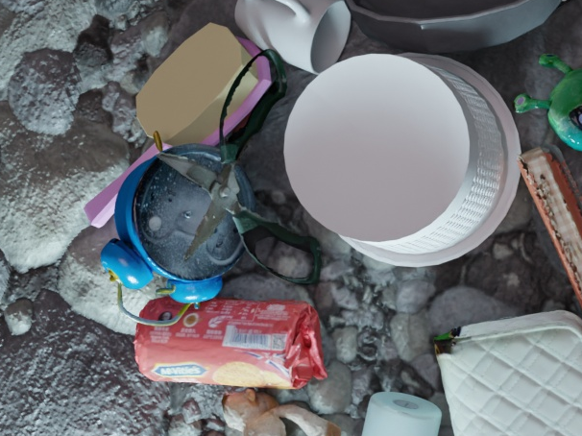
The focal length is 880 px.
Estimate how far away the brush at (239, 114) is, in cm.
81.3
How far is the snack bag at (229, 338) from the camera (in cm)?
79.5
